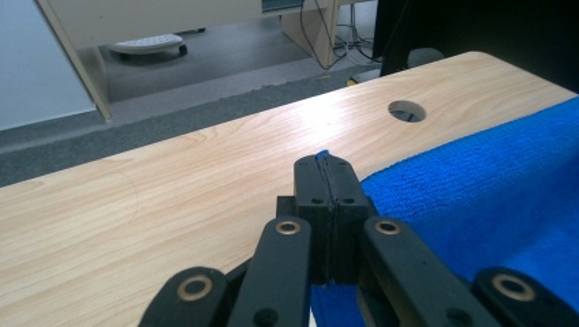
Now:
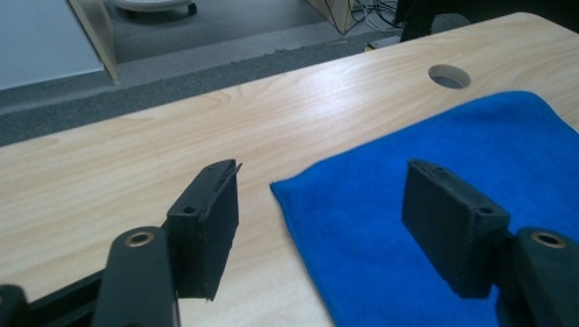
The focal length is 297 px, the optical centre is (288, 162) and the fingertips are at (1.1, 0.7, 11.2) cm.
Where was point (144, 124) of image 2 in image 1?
[125, 165]
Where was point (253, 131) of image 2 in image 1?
[225, 168]
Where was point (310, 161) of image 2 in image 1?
[276, 194]
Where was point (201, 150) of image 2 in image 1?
[177, 187]
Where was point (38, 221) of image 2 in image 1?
[19, 259]
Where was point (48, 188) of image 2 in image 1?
[31, 228]
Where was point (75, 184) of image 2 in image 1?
[57, 223]
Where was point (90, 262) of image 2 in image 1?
[68, 296]
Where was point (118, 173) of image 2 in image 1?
[98, 211]
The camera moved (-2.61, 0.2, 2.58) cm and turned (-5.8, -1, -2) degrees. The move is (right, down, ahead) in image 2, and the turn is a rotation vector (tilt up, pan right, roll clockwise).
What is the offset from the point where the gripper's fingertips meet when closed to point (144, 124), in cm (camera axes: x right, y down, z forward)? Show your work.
Match in image 1: (125, 165)
Lens distortion: small
With the camera's turn undone = (125, 165) rotated by (5.8, 1, 2) degrees = (131, 129)
Disparity in x = 131 - 144 = -13 px
Pixels from centre = 131 - 288 = -157 px
Depth = (focal length · move right - pixels from centre · move ahead) / disparity = (297 · (-2.61) - (-157) · 2.58) / (-13) = (-775.17 - (-405.06)) / (-13) = -370.11 / (-13) = 28.5 cm
Right of the camera ≈ -14.0 cm
Down from the camera ≈ -3.7 cm
From the fingertips = (right, down, depth) - fingertips = (-14.0, -3.7, 28.5) - (1.1, 0.7, 11.2) = (-15.1, -4.4, 17.3) cm
Between the fingers? no
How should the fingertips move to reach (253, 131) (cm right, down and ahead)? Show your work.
Match in image 1: (225, 168)
Lens distortion: small
With the camera's turn undone = (225, 168) rotated by (5.8, 1, 2) degrees = (231, 136)
Disparity in x = 231 - 253 = -22 px
Pixels from centre = 231 - 288 = -57 px
Depth = (focal length · move right - pixels from centre · move ahead) / disparity = (297 · (-2.61) - (-57) · 2.58) / (-22) = (-775.17 - (-147.06)) / (-22) = -628.11 / (-22) = 28.6 cm
Right of the camera = (x - centre x) · depth / focal length = (253 - 288) · 28.6 / 297 = -3.4 cm
Down from the camera = (y - centre y) · depth / focal length = (131 - 162) · 28.6 / 297 = -3.0 cm
From the fingertips = (right, down, depth) - fingertips = (-3.4, -3.0, 28.6) - (1.1, 0.7, 11.2) = (-4.5, -3.7, 17.4) cm
Between the fingers? no
